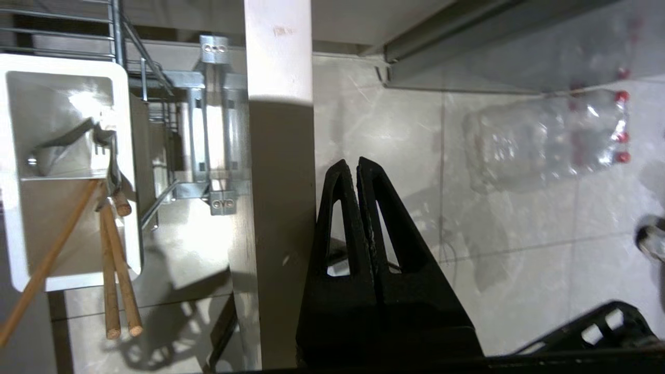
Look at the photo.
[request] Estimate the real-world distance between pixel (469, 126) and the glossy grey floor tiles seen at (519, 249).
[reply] Around 47.4 centimetres
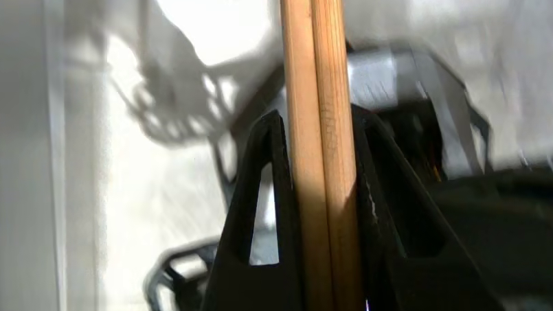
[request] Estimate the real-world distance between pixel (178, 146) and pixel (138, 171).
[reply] Around 10.9 centimetres
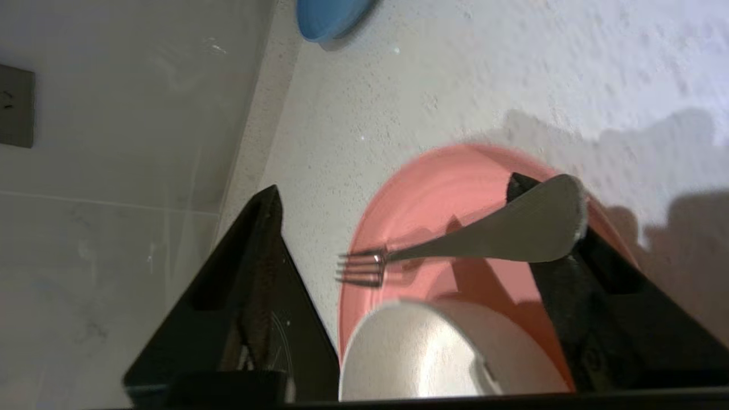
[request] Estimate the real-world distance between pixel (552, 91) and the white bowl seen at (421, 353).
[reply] Around 15.6 centimetres
